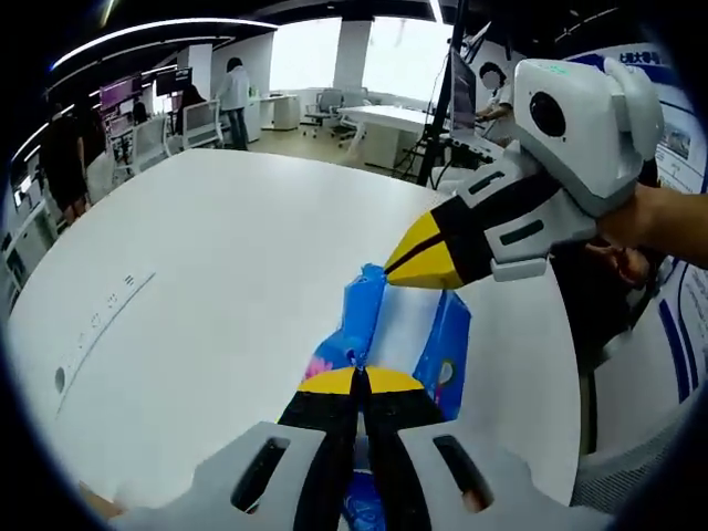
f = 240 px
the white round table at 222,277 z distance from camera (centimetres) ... 23.9
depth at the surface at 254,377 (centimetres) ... 16.5
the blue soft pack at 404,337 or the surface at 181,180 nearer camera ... blue soft pack at 404,337
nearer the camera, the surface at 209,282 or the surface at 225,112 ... surface at 209,282
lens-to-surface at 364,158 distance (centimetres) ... 263.1
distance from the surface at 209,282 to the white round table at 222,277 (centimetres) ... 1.8
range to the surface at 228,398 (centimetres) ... 14.6
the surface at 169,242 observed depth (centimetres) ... 26.6
